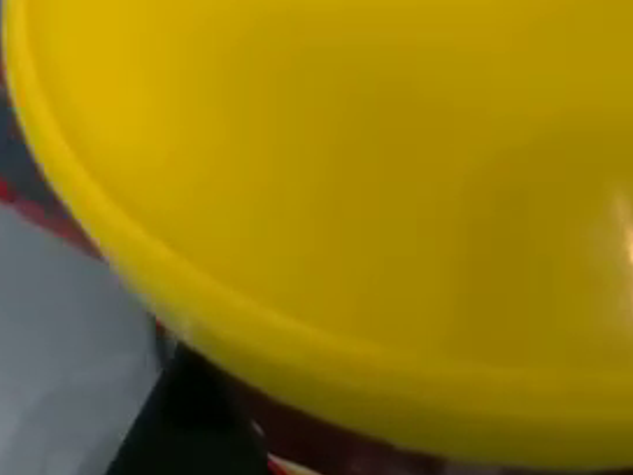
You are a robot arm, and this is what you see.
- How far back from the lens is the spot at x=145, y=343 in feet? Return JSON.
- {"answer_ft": 4}
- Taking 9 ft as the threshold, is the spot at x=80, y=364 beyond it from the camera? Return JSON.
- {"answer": false}
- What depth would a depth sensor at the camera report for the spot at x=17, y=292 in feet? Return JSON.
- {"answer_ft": 4}
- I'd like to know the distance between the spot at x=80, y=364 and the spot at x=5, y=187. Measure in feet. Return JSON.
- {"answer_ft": 1}
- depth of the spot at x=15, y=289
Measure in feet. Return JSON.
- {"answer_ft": 4}
